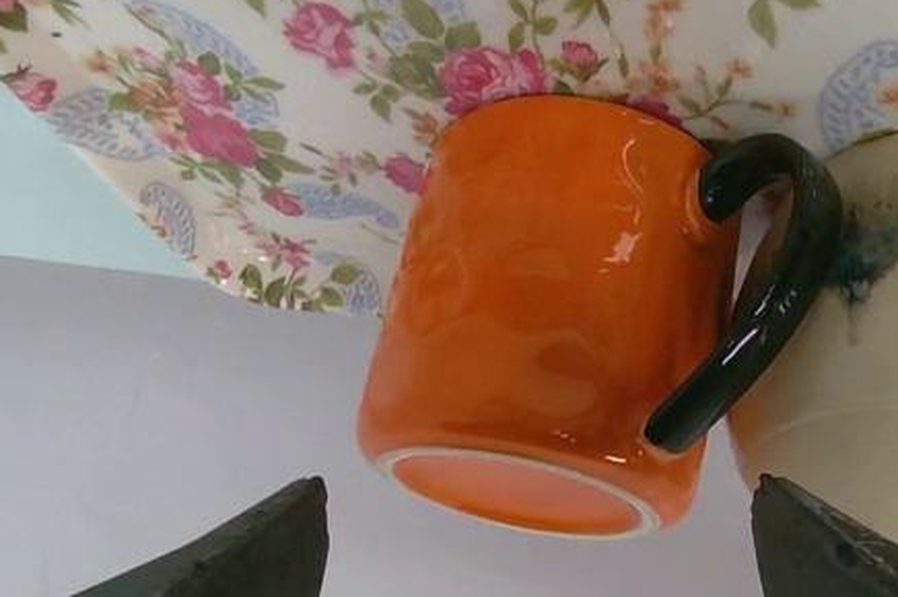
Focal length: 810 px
**What left-right shift would put the TCP in line with the handle at pixel [779, 291]? Report lengths in inches. Answer in JSON. Count right as positive.**
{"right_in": 1.9}

**How much more forward travel do the fingers need to be level with the orange mug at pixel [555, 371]? Report lengths in inches. Answer in JSON.**
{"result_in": 1.1}

**The orange mug, left or right of the fingertips, and how much? Report lengths in inches. Answer in JSON. Positive means right.**
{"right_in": 0.1}

**Please find the distance between the flowered tray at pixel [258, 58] and the gripper's fingertips. Report lengths in inches. Answer in JSON.**
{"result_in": 5.2}

